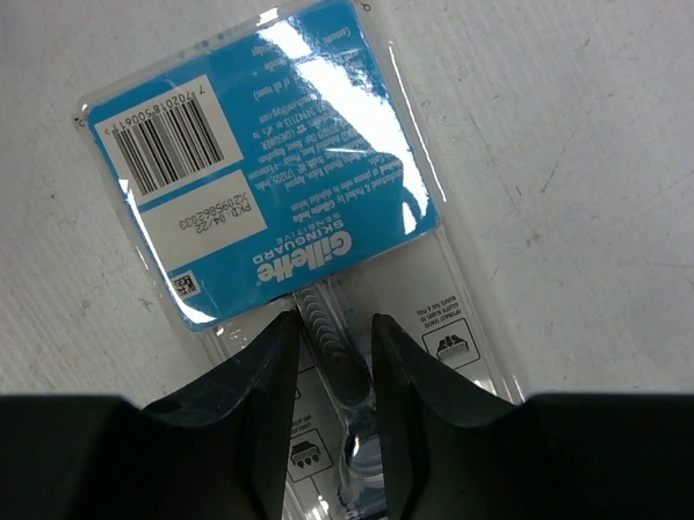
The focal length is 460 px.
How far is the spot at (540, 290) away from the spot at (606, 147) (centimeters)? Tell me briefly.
Just about 5.2 cm.
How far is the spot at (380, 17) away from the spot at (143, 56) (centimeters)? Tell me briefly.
Just about 7.6 cm.
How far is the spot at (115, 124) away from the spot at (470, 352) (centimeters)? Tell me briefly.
Just about 13.3 cm.
